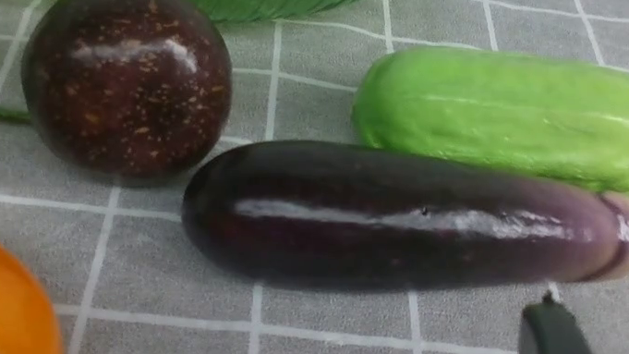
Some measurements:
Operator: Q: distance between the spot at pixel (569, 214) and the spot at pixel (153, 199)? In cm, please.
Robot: Estimated: 13.1 cm.
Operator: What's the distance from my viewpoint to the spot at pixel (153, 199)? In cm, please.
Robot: 27.3 cm or so.
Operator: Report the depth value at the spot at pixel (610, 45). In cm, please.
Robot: Its depth is about 38.3 cm.
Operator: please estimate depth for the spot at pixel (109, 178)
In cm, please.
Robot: Somewhere near 27.5 cm.
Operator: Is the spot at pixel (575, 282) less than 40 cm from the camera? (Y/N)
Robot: Y.
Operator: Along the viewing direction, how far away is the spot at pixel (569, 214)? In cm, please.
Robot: Roughly 25.7 cm.
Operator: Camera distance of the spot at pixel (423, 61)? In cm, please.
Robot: 27.7 cm from the camera.
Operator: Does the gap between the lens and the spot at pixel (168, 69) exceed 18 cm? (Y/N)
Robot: Y.
